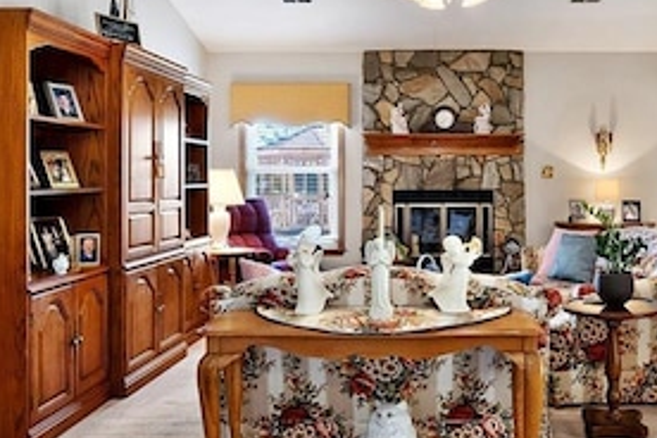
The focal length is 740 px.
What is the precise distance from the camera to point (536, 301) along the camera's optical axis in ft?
10.0

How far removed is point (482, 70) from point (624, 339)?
4.53 metres

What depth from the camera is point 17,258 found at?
3.63 metres

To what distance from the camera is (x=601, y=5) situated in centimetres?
652

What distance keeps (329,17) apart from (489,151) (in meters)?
2.18

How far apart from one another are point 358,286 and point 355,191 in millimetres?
4874

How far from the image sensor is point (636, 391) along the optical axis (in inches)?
154

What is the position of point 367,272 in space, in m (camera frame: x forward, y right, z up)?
(3.19, 0.18, -0.23)

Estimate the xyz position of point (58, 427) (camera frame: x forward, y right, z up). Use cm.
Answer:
(386, -127, -100)

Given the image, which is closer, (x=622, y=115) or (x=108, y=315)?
(x=108, y=315)

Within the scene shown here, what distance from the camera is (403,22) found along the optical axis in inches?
282

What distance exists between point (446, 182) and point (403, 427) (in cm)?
516

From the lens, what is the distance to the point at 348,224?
8.06 metres

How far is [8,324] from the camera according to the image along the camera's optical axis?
11.9 ft

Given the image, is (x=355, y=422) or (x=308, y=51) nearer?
(x=355, y=422)

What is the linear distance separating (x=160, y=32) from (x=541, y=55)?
389cm

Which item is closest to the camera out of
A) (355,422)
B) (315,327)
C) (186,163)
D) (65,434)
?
(315,327)

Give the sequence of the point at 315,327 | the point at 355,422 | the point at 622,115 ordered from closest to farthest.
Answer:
the point at 315,327, the point at 355,422, the point at 622,115

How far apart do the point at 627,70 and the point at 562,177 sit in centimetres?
136

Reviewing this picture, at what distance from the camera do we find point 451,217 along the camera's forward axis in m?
7.89

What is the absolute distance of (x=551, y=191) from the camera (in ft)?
25.5

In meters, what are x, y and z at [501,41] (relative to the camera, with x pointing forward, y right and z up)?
(7.52, 1.82, 1.85)

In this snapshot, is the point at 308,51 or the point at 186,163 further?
the point at 308,51
